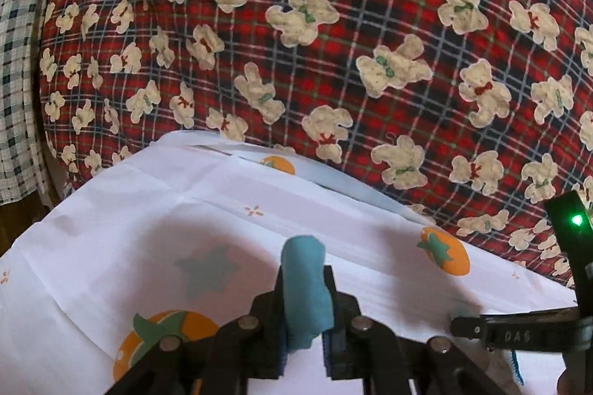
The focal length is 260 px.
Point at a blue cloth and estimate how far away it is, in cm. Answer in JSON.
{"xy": [308, 306], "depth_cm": 7.6}
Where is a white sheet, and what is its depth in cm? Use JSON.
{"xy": [127, 245], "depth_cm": 18.3}
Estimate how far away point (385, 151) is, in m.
0.281
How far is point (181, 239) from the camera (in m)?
0.210
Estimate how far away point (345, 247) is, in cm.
26.1
